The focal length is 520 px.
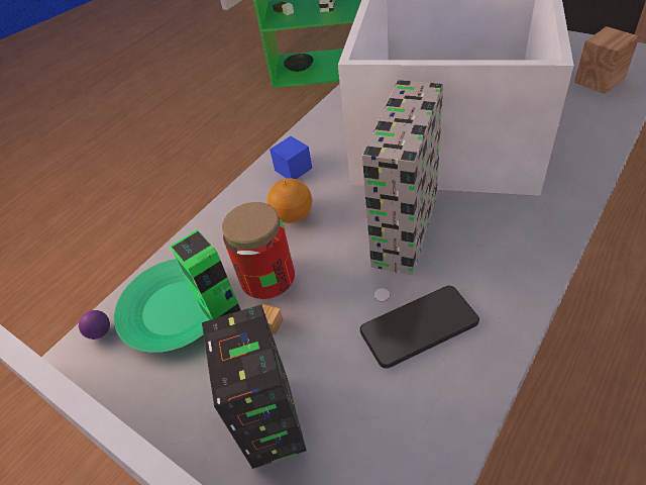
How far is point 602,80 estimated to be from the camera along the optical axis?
953mm

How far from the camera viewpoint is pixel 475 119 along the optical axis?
0.735 metres

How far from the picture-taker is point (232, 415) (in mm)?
486

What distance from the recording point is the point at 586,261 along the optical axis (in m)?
1.508

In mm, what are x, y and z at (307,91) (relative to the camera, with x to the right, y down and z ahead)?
(-69, -661, 2291)

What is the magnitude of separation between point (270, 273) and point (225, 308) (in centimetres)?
10.4

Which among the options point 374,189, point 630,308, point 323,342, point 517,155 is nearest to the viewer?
point 374,189

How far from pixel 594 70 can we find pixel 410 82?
471 mm

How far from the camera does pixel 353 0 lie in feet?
7.303

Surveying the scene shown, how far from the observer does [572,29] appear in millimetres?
1820

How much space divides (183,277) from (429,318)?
36.2 cm

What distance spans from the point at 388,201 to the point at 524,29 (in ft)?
1.961

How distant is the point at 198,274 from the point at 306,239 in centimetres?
28.0

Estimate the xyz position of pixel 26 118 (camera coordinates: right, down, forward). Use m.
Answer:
(-1.371, -0.572, 2.418)

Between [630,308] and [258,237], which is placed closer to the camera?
[258,237]

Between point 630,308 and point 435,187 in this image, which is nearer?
point 435,187

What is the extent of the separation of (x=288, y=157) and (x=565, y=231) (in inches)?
17.48

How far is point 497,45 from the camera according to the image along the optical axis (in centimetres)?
104.4

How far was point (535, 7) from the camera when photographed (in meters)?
0.952

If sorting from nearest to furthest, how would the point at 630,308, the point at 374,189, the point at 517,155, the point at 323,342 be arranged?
the point at 374,189 < the point at 323,342 < the point at 517,155 < the point at 630,308

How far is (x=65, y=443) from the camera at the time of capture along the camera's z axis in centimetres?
132.3

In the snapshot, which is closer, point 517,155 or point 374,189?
point 374,189

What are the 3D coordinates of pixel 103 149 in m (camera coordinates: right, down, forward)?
(-0.915, -0.389, 2.179)
